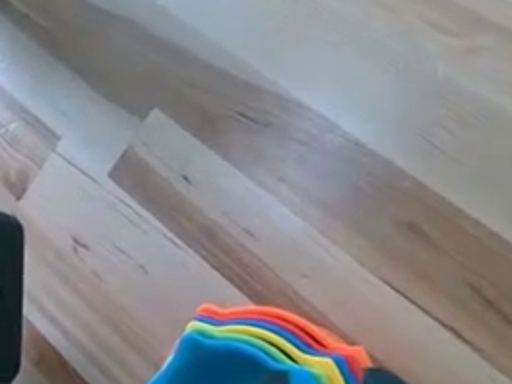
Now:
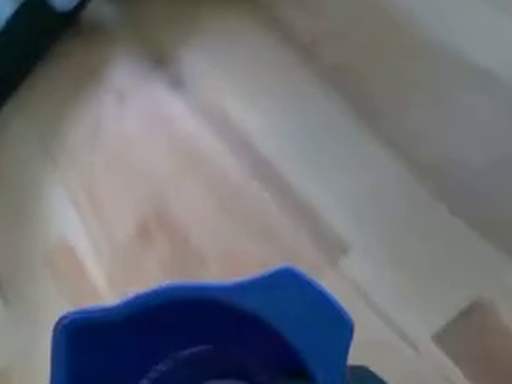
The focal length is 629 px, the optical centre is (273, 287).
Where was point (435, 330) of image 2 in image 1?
[108, 170]
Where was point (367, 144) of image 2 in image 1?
[62, 72]
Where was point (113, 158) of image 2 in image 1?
out of view
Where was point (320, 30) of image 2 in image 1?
[29, 6]
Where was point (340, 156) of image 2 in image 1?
[49, 82]
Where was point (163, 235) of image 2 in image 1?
out of view
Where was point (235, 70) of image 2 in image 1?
out of view
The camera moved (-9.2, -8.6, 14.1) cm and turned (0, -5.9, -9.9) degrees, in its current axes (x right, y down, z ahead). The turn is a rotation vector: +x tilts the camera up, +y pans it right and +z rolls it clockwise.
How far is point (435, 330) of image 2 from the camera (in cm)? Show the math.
Match in image 1: (108, 170)
Lens distortion: small
Corrected for the turn = (108, 170) rotated by (0, 5.9, 9.9) degrees = (197, 152)
Parallax in x = 197 − 435 = -238 px
Pixels from centre = 197 − 273 = -76 px
Depth = (focal length × move right − pixels from centre × move ahead) ÷ parallax = (629 × (-9.2) − (-76) × 14.1) ÷ (-238) = (-5786.8 − (-1071.6)) ÷ (-238) = -4715.2 ÷ (-238) = 19.8 cm
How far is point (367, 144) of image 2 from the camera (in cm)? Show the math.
Match in image 1: (62, 72)
Lens distortion: small
Corrected for the turn = (62, 72) rotated by (0, 5.9, 9.9) degrees = (170, 51)
Parallax in x = 170 − 367 = -197 px
Pixels from centre = 170 − 273 = -103 px
Depth = (focal length × move right − pixels from centre × move ahead) ÷ parallax = (629 × (-9.2) − (-103) × 14.1) ÷ (-197) = (-5786.8 − (-1452.3)) ÷ (-197) = -4334.5 ÷ (-197) = 22.0 cm
